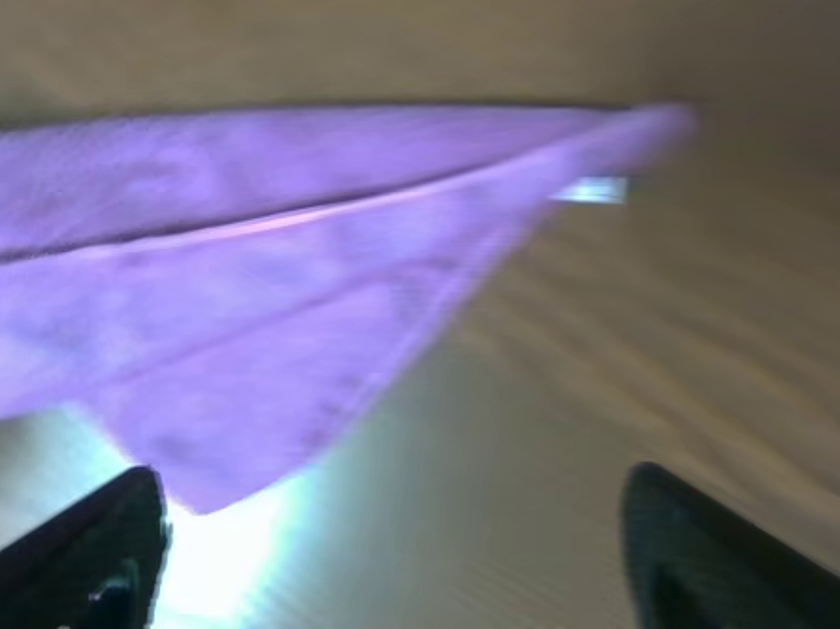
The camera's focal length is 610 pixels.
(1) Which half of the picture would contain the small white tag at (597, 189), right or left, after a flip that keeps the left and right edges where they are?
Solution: right
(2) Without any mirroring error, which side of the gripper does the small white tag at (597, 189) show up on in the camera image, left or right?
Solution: right
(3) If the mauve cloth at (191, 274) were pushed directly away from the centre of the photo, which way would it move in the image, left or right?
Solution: left
